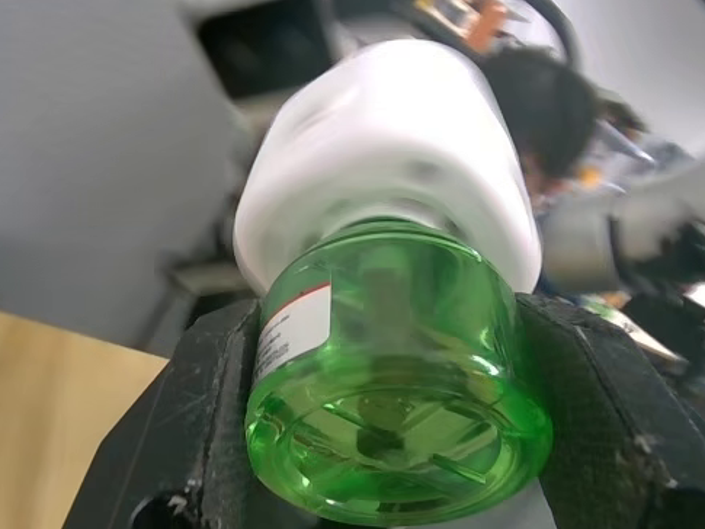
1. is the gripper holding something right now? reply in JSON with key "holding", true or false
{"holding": true}
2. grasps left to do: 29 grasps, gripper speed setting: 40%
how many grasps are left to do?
There are 29 grasps left to do.
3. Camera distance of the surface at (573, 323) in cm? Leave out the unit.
7.9
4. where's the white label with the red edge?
on the green container
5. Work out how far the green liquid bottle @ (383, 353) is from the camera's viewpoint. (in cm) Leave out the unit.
7.0
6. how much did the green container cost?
Can't tell its price from the photo.
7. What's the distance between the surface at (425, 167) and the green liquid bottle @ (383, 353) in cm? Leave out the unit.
3.9
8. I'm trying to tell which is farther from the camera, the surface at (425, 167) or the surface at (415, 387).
surface at (425, 167)
